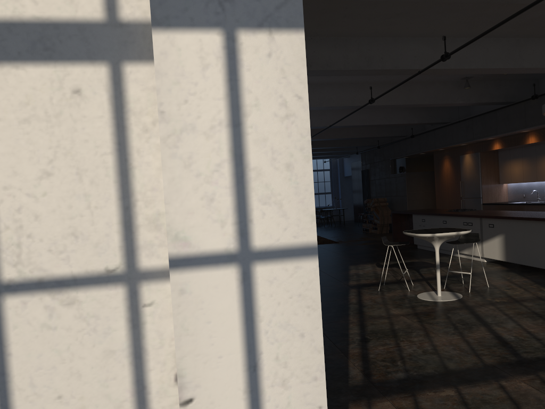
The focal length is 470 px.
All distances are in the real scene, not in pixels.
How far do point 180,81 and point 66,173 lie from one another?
415 mm

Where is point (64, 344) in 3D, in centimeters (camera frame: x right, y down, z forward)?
(-64, 36, 132)

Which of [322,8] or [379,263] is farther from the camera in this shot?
[379,263]

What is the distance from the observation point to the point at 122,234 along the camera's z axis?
4.39ft

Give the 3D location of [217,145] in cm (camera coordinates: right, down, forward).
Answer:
(-20, -18, 125)

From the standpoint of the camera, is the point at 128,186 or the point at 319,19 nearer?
the point at 128,186

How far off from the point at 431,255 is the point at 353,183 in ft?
47.1

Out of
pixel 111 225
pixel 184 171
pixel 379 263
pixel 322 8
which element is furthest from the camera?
pixel 379 263

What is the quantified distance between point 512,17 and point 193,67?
16.2 feet

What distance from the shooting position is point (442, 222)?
1094cm

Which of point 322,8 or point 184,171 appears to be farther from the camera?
point 322,8

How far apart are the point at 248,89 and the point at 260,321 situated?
63 cm

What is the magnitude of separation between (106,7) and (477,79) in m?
10.9

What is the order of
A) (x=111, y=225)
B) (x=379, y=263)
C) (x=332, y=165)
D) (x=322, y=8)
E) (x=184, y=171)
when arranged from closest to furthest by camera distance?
(x=184, y=171) < (x=111, y=225) < (x=322, y=8) < (x=379, y=263) < (x=332, y=165)

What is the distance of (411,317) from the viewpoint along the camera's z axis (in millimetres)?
5759

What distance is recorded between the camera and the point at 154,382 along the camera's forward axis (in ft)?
4.48

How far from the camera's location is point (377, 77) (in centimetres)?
1000

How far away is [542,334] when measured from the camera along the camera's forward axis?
4791mm

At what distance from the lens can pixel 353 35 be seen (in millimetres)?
7255

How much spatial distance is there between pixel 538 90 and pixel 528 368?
30.7 feet

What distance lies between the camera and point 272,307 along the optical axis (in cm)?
129

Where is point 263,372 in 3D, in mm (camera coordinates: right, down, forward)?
(-80, 432, 1290)

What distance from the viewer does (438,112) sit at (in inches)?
547
